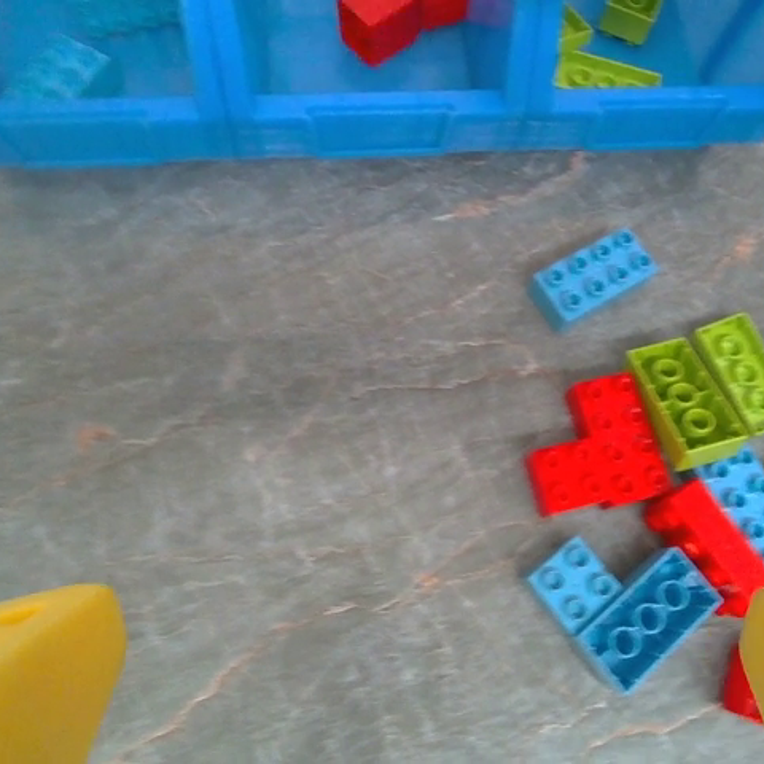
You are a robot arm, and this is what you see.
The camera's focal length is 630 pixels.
If arms enter from the left and right edges of the photo and the nearer arm always does the grasp, should the right arm take the light blue lego at (607, 269)?
yes

Gripper yanks the red lego at (688, 518) sideways, camera view: which way does it go, left or right?
left

After applying np.flipud to the image, which would appear higher, the red lego at (688, 518) or the light blue lego at (607, 269)?
the red lego

